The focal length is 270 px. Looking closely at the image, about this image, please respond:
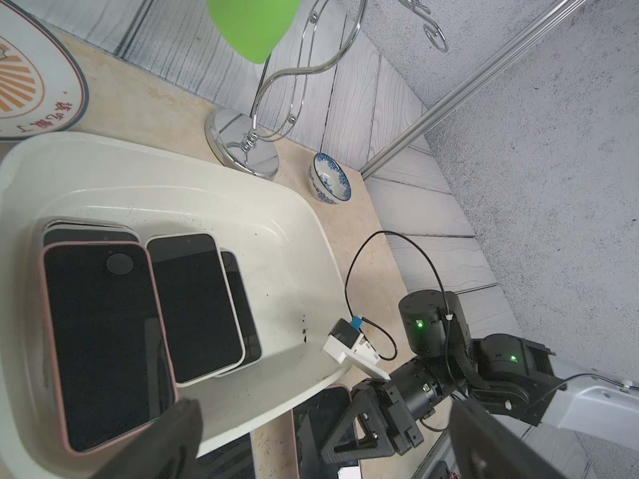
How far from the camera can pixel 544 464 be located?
0.203 feet

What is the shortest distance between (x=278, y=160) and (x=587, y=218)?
2.176 ft

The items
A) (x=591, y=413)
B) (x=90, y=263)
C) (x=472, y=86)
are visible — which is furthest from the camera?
(x=472, y=86)

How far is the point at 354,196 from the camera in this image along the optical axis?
31.65 inches

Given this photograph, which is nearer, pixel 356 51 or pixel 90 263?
pixel 90 263

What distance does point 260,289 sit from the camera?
1.317ft

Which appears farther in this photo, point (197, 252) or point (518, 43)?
point (518, 43)

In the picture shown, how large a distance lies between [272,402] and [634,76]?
85.3cm

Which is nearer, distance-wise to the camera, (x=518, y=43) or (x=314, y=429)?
(x=314, y=429)

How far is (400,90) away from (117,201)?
690 mm

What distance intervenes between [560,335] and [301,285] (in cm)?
59.9

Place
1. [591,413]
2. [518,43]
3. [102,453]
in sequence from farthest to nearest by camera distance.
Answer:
[518,43]
[591,413]
[102,453]

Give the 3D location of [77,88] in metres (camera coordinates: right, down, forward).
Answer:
(-0.281, -0.164, 0.319)

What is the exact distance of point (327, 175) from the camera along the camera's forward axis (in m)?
0.663

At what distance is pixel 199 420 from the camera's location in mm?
89

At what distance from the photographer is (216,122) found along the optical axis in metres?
0.475

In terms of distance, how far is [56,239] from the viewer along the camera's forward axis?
0.723 feet

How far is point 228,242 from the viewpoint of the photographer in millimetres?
398

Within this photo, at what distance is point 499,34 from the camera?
0.664 metres

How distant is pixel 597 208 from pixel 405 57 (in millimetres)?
511

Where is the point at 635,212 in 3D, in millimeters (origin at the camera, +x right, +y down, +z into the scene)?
(619, -51, 537)

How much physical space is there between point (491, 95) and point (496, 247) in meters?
0.375

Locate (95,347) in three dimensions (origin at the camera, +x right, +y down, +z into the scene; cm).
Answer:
(-16.7, 7.6, 19.6)
